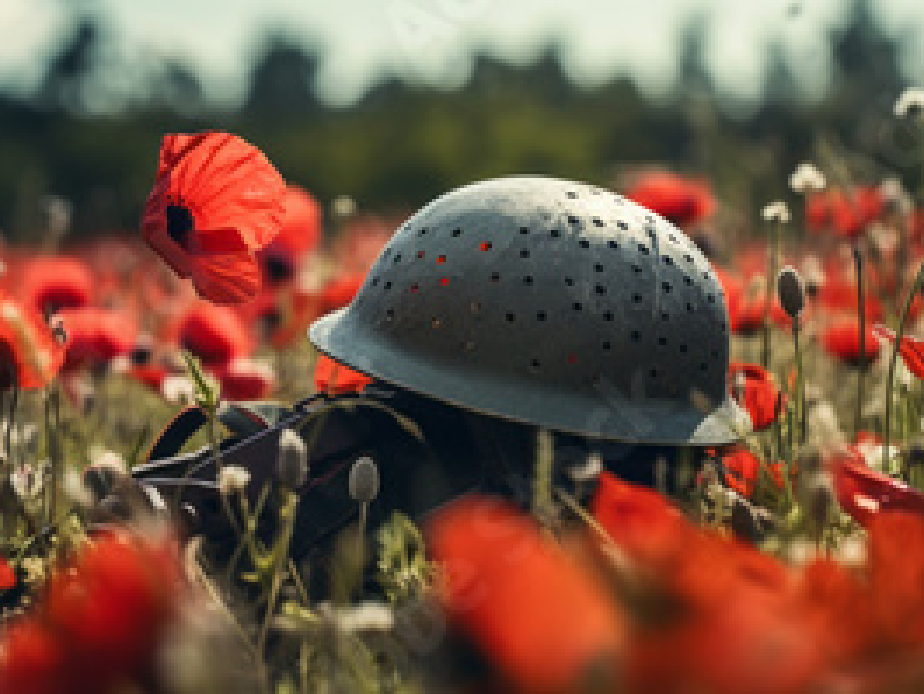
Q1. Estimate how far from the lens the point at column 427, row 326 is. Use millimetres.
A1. 1140mm

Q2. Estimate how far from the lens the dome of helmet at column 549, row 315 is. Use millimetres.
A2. 1120mm

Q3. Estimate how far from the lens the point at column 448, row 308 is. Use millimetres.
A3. 1134mm

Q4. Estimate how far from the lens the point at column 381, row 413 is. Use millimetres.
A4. 1151mm

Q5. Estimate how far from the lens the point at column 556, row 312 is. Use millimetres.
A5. 1121mm

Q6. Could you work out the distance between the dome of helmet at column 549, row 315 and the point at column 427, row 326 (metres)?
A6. 0.080m

